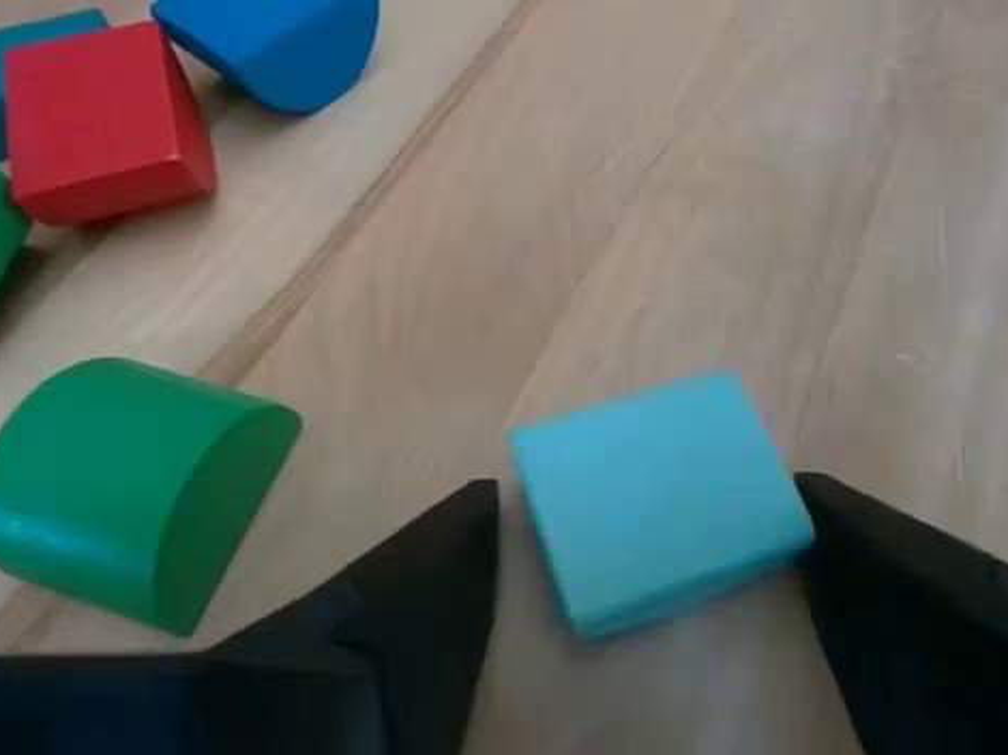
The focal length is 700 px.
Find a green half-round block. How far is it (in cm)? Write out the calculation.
Location: (125, 490)
Edge pixels: (84, 600), (169, 371)
Span in the image = √((169 − 84)² + (600 − 371)²) = 244 px
Actual span ≈ 3.5 cm
Depth = focal length × actual span ÷ span in the image = 700 × 3.5 ÷ 244 = 10.0 cm
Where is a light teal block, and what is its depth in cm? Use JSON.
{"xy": [657, 500], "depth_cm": 9.7}
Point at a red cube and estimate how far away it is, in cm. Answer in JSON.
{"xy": [104, 123], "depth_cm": 12.8}
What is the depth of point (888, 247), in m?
0.140
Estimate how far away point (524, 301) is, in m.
0.134
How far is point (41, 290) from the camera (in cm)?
13.4
